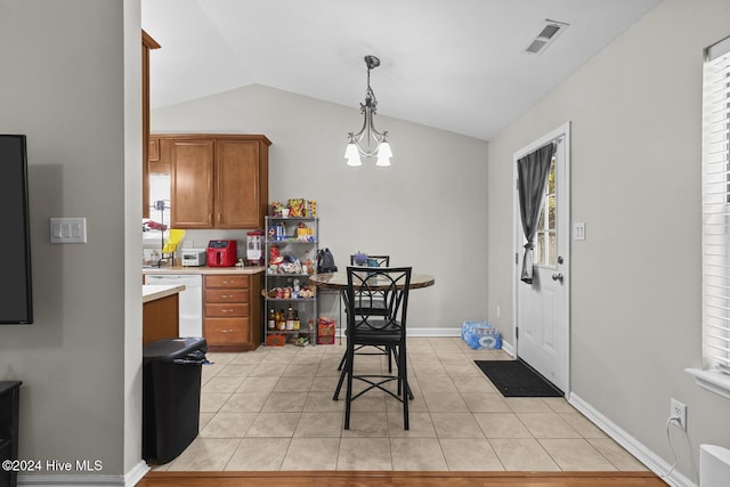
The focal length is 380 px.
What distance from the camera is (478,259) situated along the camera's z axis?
4707 mm

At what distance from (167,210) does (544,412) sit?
177 inches

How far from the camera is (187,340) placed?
7.38 ft

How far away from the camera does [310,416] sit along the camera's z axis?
2.58 m

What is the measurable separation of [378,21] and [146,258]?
12.4ft

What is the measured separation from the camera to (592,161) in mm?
2568

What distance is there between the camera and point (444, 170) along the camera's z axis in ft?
15.4

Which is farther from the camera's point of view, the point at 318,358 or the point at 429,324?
the point at 429,324

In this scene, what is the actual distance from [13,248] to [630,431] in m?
3.32

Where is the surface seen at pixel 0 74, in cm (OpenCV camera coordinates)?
(-173, -80, 181)

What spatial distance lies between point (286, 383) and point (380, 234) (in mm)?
2152

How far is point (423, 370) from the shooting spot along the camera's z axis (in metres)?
3.53

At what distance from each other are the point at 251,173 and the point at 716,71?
12.6 feet

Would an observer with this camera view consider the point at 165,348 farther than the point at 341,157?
No

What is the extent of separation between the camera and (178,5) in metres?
3.03

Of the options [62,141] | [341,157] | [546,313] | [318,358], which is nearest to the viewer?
[62,141]

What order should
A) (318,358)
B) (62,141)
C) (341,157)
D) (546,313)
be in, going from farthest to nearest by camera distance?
(341,157), (318,358), (546,313), (62,141)

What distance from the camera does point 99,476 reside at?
1.84 meters

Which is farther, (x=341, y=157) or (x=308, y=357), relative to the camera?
(x=341, y=157)

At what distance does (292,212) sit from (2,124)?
2.81 meters

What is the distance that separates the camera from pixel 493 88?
10.9 feet

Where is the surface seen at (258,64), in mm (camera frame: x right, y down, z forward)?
(-1145, -1922, 4078)

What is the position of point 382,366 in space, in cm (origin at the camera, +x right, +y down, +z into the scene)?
(17, 117, 359)
